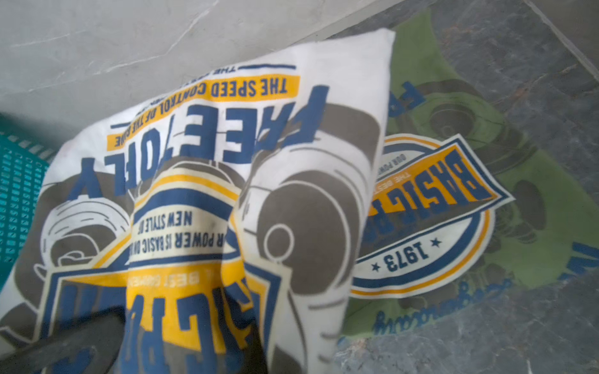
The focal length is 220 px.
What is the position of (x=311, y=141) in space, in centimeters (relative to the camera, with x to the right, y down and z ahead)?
(0.3, -1.4, 6.9)

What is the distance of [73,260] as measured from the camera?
110 millimetres

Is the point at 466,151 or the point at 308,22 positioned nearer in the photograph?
the point at 466,151

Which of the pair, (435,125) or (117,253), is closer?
(117,253)

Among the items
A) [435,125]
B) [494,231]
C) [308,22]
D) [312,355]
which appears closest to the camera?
[312,355]

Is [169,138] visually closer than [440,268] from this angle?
Yes

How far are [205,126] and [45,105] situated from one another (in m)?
0.394

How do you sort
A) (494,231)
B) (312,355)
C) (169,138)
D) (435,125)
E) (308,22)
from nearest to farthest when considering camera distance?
(312,355) → (169,138) → (494,231) → (435,125) → (308,22)

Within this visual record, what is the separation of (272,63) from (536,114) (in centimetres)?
26.1

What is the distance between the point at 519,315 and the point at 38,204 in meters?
0.351

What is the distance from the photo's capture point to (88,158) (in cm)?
13.3

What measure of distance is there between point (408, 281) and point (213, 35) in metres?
0.340

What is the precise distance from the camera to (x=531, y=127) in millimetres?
216

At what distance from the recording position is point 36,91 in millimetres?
273

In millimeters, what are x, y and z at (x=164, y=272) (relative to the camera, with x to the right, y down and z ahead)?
(-50, 30, 77)

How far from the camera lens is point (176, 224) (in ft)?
0.266

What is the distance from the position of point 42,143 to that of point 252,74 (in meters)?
0.487

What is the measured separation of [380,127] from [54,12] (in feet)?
1.182

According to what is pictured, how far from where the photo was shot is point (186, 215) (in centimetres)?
8.2

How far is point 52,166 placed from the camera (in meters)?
0.134

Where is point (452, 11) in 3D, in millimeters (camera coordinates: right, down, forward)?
(178, -193, 268)

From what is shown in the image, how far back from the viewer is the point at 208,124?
97 mm

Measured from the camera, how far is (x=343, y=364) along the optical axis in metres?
0.196
